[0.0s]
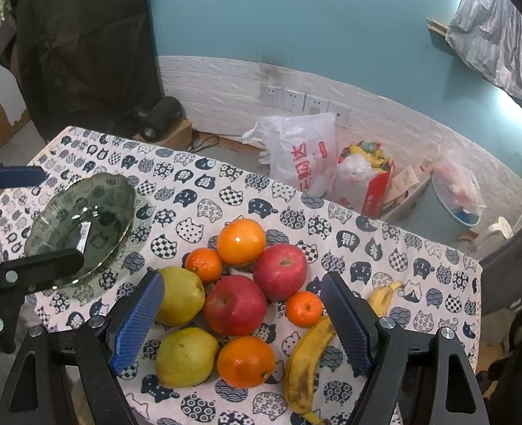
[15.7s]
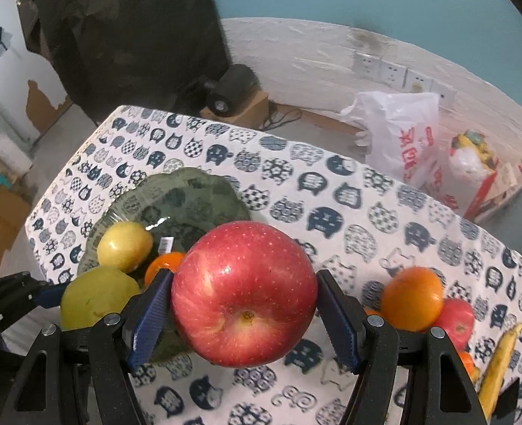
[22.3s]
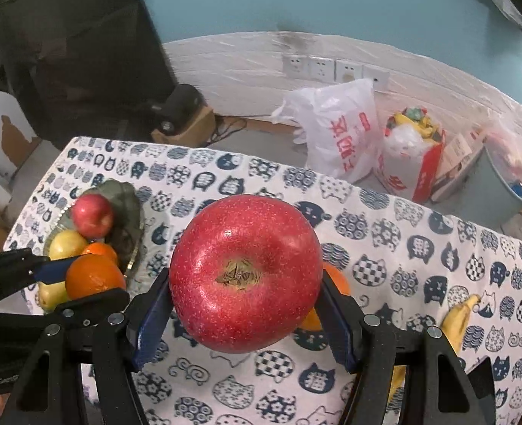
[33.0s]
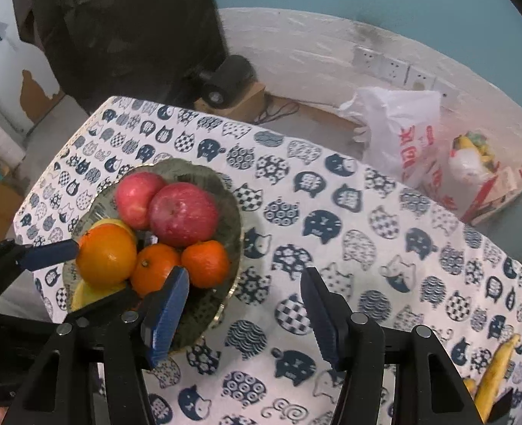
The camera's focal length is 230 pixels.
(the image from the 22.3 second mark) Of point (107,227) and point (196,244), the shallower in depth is point (196,244).
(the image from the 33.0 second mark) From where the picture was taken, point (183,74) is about 68.2 cm away.
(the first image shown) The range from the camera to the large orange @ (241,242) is 28.6 cm.
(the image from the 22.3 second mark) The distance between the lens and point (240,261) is 7.7 cm.
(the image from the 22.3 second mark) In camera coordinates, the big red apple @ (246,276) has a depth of 7.6 cm.
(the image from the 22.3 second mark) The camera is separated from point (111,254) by 26.7 cm.
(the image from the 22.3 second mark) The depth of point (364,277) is 24.2 cm.
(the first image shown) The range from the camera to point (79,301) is 25.4 cm.
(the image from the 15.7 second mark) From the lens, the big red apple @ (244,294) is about 8.7 cm away.
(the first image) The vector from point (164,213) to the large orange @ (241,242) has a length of 14.9 cm.
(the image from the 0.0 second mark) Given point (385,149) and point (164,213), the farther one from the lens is point (385,149).
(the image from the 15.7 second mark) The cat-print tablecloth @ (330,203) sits 26.6 cm from the camera.
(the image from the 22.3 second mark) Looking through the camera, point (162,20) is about 61.0 cm away.
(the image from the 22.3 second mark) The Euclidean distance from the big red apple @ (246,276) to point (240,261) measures 0.5 cm.
